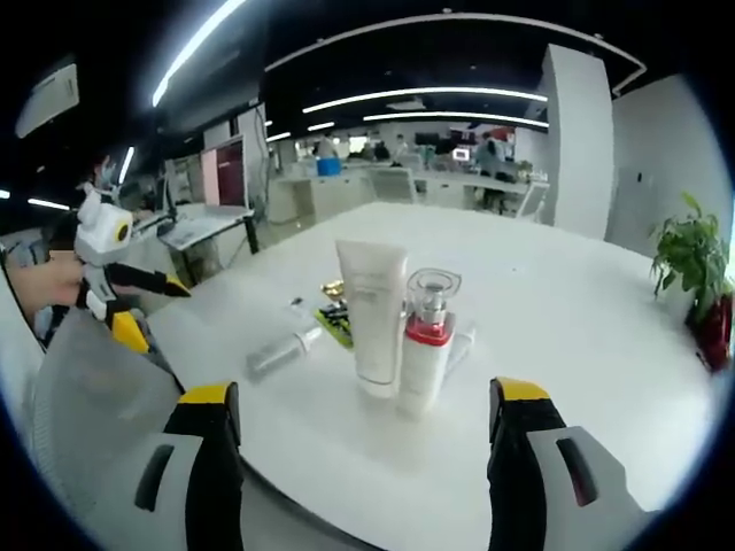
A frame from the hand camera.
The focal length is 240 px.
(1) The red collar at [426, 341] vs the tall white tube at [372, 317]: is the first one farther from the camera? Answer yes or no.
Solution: No.
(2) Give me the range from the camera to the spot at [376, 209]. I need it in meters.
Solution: Approx. 1.127m.
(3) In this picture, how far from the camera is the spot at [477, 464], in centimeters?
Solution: Approx. 17.2cm.
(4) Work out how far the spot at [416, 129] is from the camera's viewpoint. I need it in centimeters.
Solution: Approx. 440.3cm.
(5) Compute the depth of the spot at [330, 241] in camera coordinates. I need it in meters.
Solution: Approx. 0.767m.
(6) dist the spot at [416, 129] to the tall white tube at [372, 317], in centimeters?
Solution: Approx. 538.3cm.
